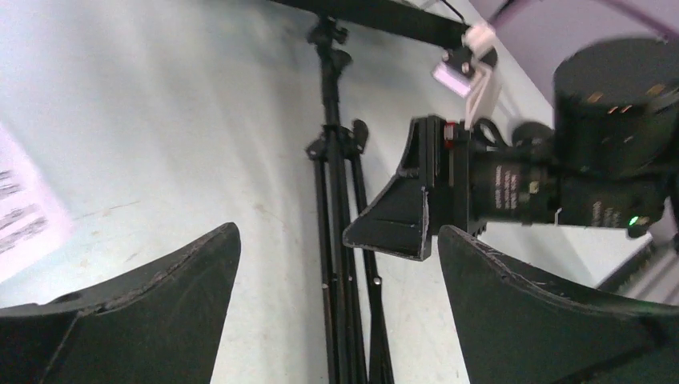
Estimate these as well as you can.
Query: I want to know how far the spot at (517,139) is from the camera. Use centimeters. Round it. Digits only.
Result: 56
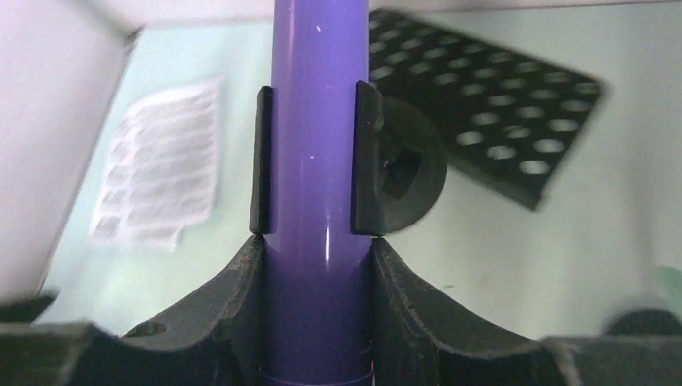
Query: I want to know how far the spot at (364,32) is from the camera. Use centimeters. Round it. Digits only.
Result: 13
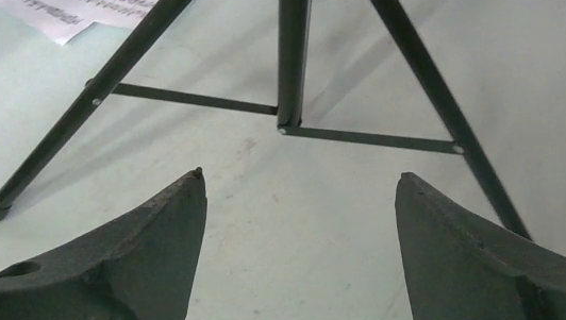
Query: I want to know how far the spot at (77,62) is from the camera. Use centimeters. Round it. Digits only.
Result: 44
